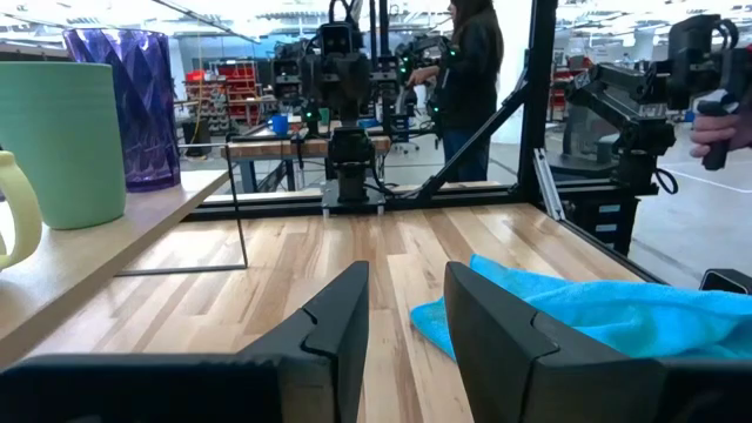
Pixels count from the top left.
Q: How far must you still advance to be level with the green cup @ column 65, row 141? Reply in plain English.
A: Along where the gripper points, the separation between its tips and the green cup @ column 65, row 141 is 18.5 centimetres.
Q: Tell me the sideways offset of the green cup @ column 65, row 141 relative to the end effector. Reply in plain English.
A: I need to move sideways to line up with the green cup @ column 65, row 141, and the move is 24.4 centimetres left.
